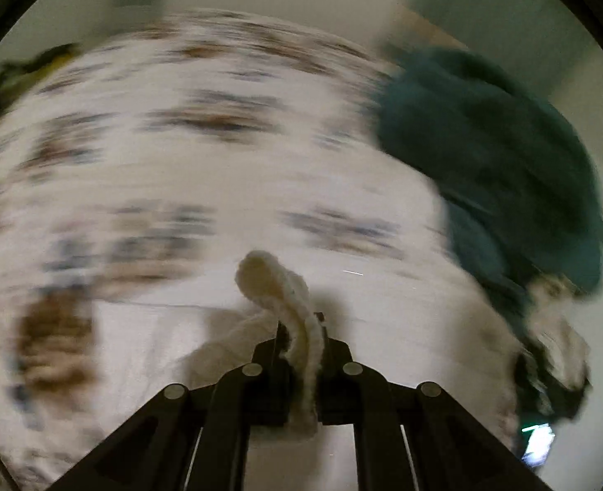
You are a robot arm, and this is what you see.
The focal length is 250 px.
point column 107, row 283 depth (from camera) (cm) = 24.2
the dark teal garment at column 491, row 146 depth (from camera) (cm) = 50.3
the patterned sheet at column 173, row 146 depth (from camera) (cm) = 36.6
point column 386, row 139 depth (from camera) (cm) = 52.0
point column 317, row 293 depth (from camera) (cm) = 32.8
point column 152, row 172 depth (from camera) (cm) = 33.2
